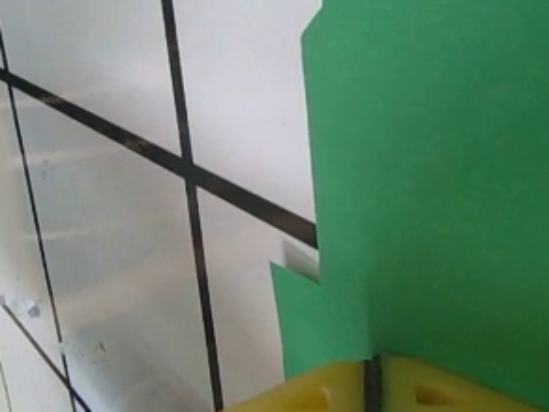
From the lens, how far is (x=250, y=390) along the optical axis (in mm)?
136

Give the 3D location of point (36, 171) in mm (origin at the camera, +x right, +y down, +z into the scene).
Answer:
(-64, -10, 209)

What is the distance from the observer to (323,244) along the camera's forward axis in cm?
9.9

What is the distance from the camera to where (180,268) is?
0.14m

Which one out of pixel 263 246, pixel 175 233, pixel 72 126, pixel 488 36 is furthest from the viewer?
pixel 72 126

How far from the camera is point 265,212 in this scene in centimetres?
11.2

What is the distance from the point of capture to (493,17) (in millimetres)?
64

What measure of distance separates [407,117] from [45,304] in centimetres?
19.0

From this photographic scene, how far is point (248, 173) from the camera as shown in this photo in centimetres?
11.3

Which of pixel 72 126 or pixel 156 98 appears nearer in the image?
pixel 156 98

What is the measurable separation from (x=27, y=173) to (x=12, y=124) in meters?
0.01

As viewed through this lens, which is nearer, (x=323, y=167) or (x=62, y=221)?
(x=323, y=167)

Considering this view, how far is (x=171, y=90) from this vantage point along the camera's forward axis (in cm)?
12.6

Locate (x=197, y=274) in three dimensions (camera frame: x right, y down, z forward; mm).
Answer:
(-14, 12, 139)

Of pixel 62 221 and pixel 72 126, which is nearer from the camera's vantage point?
pixel 72 126

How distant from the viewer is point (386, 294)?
90 millimetres

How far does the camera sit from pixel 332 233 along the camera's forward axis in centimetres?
9.7

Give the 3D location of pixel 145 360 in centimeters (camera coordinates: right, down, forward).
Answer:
(-2.9, 3.5, 17.9)

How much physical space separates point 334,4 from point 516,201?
3.1 cm

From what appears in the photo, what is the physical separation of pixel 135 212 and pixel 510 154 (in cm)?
10.3

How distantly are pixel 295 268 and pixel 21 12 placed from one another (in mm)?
110

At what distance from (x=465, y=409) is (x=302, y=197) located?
0.04 metres

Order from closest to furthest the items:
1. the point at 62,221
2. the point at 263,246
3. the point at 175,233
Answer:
the point at 263,246, the point at 175,233, the point at 62,221
